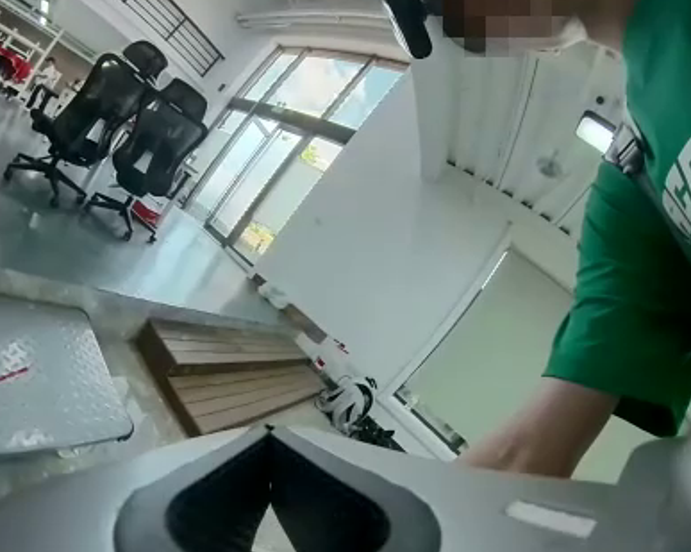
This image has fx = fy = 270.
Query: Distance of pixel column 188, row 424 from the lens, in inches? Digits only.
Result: 37.7
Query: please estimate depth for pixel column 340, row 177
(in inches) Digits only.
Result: 140.3
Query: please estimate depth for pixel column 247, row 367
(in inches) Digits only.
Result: 65.0
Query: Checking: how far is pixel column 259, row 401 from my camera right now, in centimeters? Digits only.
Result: 150.3
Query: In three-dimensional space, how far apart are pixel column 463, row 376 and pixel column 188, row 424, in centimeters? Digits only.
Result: 273.2
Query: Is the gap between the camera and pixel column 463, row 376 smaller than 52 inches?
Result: No
